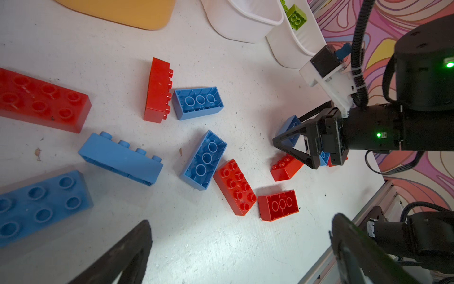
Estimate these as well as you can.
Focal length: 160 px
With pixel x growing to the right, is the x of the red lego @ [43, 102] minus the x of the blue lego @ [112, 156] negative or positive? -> negative
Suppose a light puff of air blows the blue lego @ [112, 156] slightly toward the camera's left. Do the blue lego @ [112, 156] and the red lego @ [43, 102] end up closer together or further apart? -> closer together
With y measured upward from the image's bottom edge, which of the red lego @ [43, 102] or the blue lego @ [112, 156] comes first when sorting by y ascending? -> the blue lego
